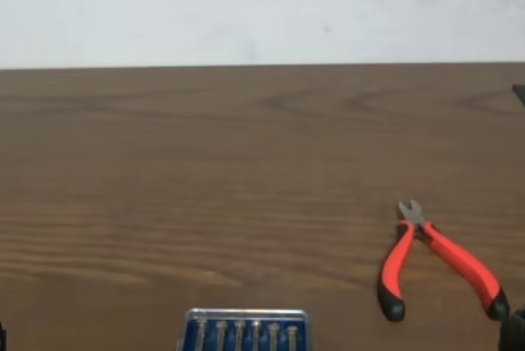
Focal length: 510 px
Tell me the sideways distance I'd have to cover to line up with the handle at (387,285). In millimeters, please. right 79
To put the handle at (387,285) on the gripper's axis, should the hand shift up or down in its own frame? down
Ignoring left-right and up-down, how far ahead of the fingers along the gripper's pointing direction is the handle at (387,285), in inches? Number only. 6.5
